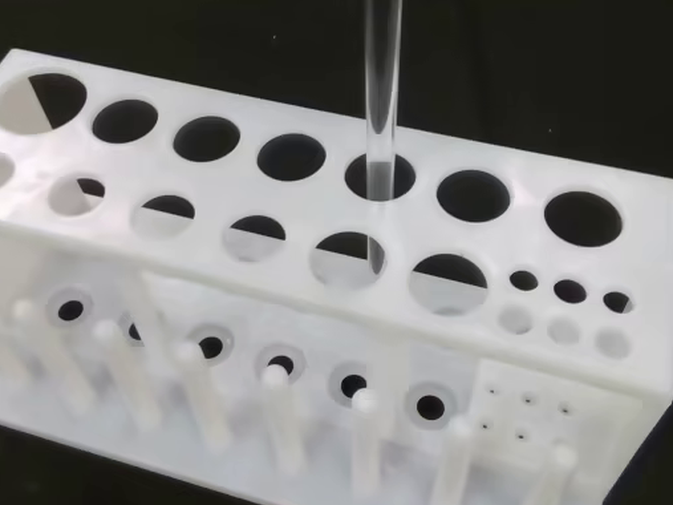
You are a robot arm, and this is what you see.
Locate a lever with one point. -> not in view
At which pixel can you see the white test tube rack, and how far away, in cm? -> [299, 267], 22.4 centimetres
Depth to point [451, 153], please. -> 24.7 centimetres
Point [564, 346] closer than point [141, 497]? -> yep
